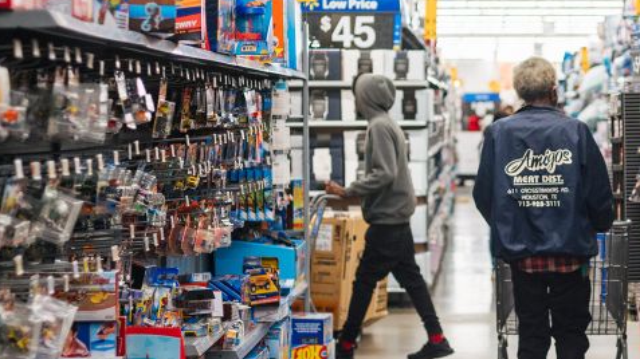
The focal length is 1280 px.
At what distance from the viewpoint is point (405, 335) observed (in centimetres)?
935

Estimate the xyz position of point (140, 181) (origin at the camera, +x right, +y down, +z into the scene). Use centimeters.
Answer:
(-57, 1, 410)

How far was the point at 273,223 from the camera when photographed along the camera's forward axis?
694 centimetres

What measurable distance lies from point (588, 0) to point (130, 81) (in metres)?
29.7

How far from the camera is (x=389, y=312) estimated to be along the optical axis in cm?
1058

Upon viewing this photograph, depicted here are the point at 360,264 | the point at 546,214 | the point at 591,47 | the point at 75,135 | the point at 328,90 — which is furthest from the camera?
the point at 591,47

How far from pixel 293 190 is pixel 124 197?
340 cm

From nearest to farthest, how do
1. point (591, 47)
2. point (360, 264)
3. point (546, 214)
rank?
point (546, 214) → point (360, 264) → point (591, 47)

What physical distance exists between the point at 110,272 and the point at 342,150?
682cm

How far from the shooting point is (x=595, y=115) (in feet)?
43.4

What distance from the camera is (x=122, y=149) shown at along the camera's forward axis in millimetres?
4303

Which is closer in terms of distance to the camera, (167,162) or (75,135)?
(75,135)

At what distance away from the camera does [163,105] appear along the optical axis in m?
4.49

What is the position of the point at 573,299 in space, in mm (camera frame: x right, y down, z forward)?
(1130, 535, 5659)

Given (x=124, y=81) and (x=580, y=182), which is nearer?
(x=124, y=81)

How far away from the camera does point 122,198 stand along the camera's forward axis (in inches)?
154

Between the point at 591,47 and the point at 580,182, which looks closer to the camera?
the point at 580,182

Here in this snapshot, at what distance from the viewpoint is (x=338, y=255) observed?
889 cm

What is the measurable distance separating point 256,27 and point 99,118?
2152 mm

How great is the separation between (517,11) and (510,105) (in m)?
18.7

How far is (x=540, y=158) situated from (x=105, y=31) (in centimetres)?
288

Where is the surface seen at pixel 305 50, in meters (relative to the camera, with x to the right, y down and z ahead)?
(-0.09, -0.75, 7.43)

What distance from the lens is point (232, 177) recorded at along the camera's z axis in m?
5.85
